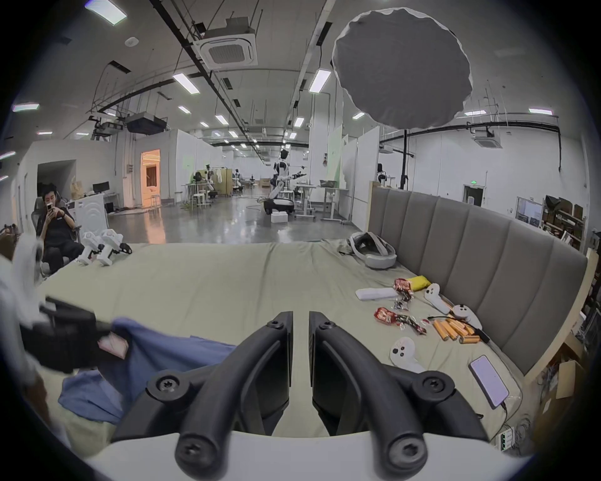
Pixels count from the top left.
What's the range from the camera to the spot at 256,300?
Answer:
51.1 cm
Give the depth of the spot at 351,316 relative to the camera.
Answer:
46.1 cm
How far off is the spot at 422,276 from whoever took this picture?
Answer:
58.9 cm
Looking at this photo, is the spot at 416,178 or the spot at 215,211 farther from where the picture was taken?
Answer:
the spot at 416,178
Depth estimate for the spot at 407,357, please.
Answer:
28.2 cm
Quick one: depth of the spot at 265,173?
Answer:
680.0 cm
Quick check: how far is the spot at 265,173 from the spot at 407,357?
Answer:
734.3 cm
